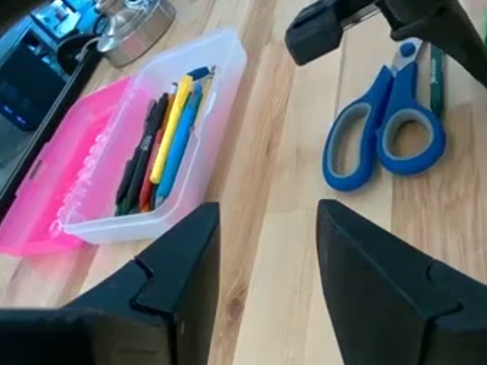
Pick the item nearer the photo's left edge: the blue-handled scissors @ <389, 108> or the yellow highlighter @ <185, 88>?
the yellow highlighter
To approach the blue-handled scissors @ <389, 108>, should a gripper at the image's centre head right or left in the picture?
right
Gripper shoves the yellow highlighter @ <185, 88> sideways, camera view: which way does it go, right or left?
left
